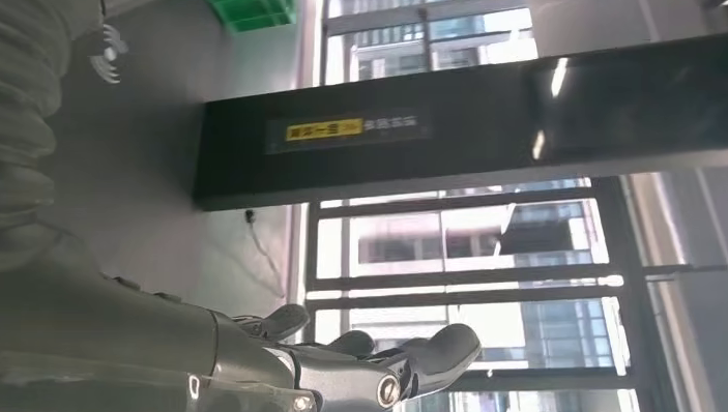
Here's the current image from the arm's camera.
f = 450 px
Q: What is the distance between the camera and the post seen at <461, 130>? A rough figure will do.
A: roughly 52 cm
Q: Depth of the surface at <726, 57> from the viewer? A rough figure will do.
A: roughly 50 cm
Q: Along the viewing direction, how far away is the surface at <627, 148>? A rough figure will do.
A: roughly 48 cm
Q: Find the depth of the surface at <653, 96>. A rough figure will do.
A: roughly 50 cm
